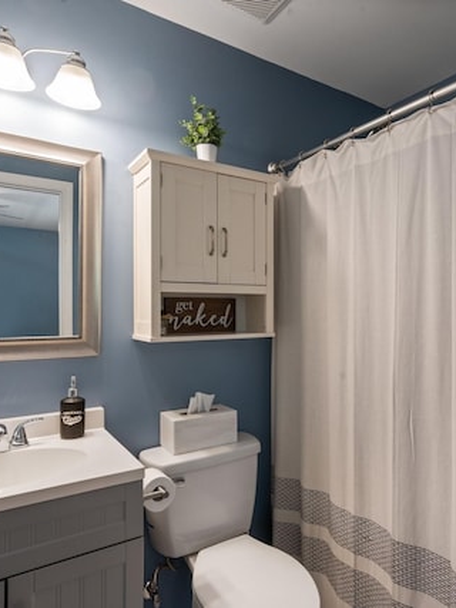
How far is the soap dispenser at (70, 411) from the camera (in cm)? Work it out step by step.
Edges: (72, 375), (72, 439)
True size ≈ 21.2 cm
Size in pixels = 439 - 375 = 64 px
Focal length ≈ 410 px
Distance = focal length * true size / size in pixels = 410 * 21.2 / 64 = 135.8 cm
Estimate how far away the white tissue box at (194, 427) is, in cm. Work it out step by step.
Edges: (160, 434), (237, 425)
True size ≈ 29.7 cm
Size in pixels = sqrt((237 - 160)^2 + (434 - 425)^2) = 78 px
Distance = focal length * true size / size in pixels = 410 * 29.7 / 78 = 156.1 cm
